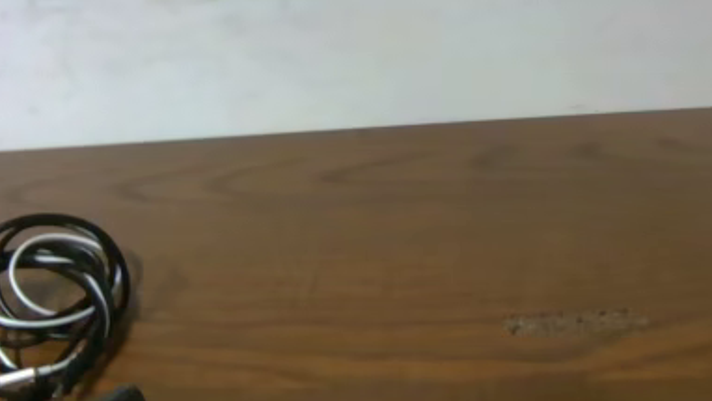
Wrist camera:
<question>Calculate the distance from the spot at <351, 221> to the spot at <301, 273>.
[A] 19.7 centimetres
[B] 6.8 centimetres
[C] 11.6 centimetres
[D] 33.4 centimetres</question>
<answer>[B]</answer>
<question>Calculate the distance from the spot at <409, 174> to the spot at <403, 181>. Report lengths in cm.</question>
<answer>1.5 centimetres.</answer>
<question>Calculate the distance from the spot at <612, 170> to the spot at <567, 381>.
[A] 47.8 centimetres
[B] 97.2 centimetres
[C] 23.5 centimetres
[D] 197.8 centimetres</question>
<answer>[C]</answer>
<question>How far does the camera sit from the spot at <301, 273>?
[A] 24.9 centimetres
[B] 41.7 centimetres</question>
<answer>[B]</answer>
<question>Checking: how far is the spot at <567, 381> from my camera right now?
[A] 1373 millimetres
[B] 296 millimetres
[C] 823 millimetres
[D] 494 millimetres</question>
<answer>[B]</answer>
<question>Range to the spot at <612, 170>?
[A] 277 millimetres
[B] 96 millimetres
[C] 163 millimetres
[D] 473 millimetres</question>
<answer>[D]</answer>
